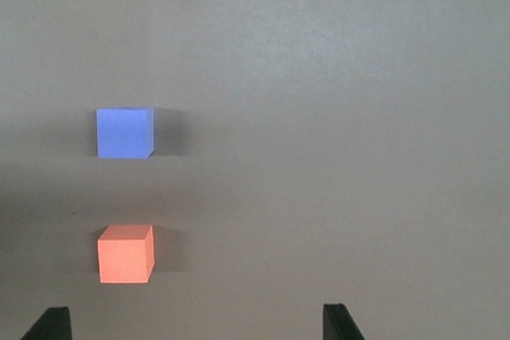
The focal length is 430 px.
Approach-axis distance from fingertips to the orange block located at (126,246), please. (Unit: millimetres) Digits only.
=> 380
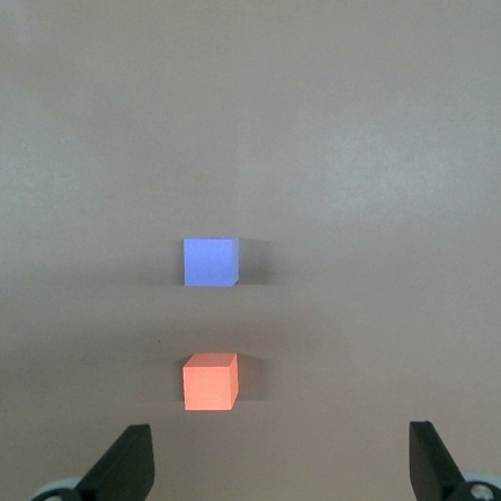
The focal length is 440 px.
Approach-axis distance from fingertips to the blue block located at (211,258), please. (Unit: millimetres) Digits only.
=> 393
